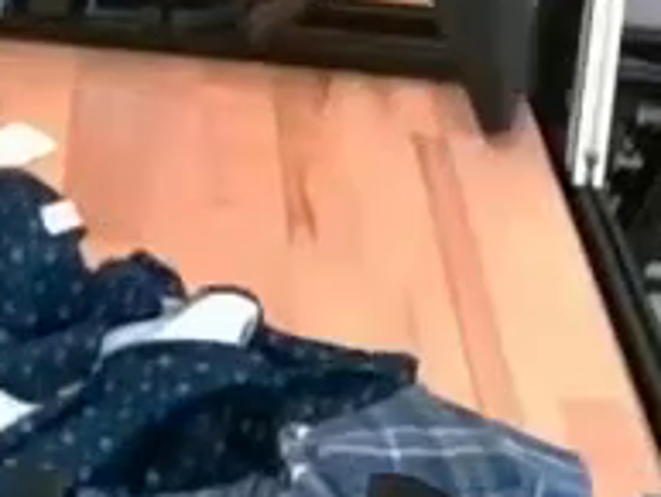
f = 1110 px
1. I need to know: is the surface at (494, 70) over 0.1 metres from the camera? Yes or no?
Yes.
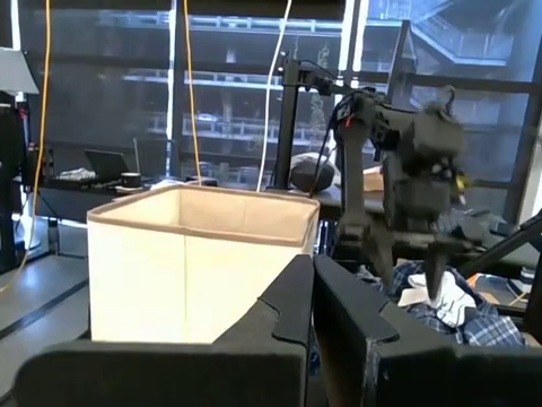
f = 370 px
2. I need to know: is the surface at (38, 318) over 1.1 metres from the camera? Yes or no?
Yes.
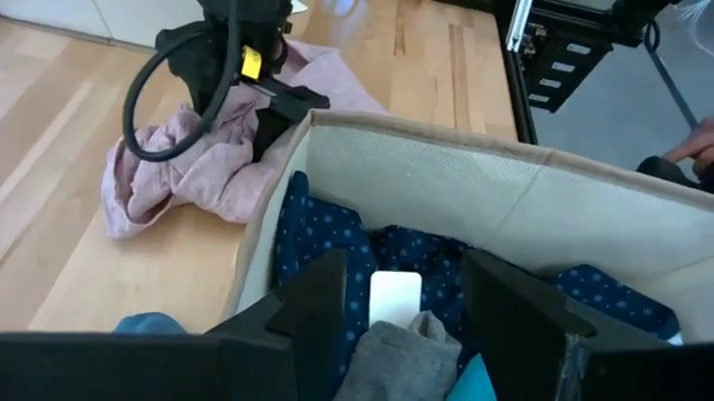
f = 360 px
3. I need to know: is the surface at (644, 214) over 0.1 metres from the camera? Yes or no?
Yes.
